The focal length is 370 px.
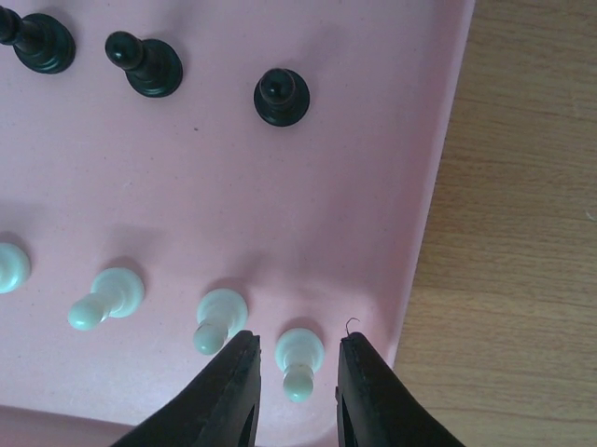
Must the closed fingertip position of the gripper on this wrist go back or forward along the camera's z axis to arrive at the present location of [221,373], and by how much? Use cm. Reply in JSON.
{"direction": "back", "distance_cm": 2.9}

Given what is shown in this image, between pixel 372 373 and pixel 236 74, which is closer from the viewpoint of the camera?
pixel 372 373

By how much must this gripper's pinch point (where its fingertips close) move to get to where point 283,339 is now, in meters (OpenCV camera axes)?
(-0.006, 0.004, 0.022)

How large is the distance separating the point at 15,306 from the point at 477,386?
15.6cm

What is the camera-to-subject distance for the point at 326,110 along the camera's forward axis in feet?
0.352

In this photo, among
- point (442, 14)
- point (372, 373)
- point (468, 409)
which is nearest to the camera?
point (372, 373)

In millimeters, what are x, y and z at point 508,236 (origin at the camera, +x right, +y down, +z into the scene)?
(67, 4, 115)

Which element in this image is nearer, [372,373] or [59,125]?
[372,373]

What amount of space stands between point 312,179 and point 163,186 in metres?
0.045

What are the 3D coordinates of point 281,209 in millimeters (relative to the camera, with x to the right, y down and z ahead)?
(-5, -4, 112)

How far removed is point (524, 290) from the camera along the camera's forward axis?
118 millimetres

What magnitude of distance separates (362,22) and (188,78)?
5.3cm

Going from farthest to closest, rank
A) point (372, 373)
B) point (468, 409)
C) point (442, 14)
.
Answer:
point (468, 409) → point (442, 14) → point (372, 373)

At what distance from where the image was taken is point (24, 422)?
0.122 meters

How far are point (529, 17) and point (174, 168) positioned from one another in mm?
113

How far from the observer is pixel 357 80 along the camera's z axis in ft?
0.348

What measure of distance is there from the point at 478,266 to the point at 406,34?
0.074 metres

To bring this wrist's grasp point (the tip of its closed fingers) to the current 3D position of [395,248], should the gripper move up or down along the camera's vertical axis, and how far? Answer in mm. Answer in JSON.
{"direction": "up", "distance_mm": 26}

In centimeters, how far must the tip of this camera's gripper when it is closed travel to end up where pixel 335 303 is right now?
2.5

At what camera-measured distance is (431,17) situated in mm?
103

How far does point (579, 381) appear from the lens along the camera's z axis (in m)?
0.123

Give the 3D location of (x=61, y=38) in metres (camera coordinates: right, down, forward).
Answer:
(-0.066, -0.051, 0.100)

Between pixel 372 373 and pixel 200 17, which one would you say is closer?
pixel 372 373

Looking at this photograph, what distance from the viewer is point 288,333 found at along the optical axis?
117mm

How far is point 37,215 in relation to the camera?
11.3 cm

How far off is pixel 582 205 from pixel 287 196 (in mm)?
92

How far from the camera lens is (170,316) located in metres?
0.118
